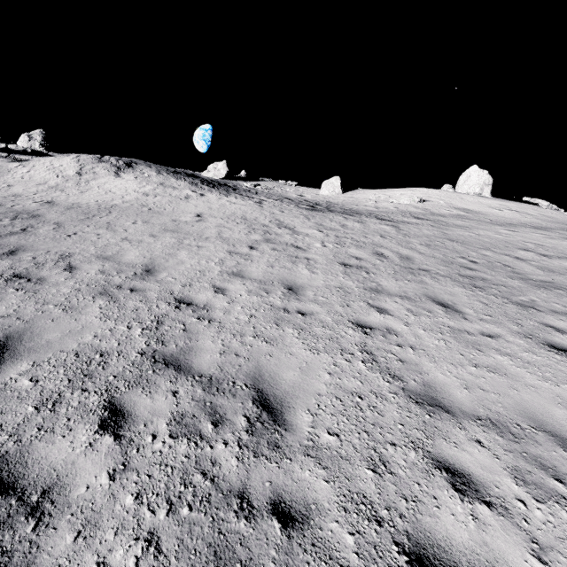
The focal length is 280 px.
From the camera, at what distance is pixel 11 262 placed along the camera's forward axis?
7.57 m

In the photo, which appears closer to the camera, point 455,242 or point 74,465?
point 74,465

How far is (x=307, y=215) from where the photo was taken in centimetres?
1892

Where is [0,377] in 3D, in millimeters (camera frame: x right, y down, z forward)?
(-3886, 1295, 3893)

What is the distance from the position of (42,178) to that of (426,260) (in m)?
26.2

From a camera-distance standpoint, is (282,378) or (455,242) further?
(455,242)

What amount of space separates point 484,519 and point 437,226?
62.0ft

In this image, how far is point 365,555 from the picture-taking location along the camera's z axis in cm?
251

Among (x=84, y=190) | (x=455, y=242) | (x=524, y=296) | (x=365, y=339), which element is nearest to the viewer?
(x=365, y=339)

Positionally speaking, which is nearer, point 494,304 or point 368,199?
point 494,304

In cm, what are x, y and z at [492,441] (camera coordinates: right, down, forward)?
(275, 208, 373)

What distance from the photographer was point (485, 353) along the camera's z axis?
5.65m

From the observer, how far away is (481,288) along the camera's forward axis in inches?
348

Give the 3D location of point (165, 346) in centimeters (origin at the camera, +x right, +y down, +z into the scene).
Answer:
(-206, 111, 495)

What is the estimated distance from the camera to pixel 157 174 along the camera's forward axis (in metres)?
27.0

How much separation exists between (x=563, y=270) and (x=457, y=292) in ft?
21.1

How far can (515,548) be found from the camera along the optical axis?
2.65 metres

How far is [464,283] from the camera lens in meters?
9.11

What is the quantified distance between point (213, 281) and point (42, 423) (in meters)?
4.92

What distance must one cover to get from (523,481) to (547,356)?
3593 mm

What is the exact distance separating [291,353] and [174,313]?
271cm

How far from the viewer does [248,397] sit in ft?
13.4

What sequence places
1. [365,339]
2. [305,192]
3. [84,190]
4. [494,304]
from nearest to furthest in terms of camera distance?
[365,339] → [494,304] → [84,190] → [305,192]
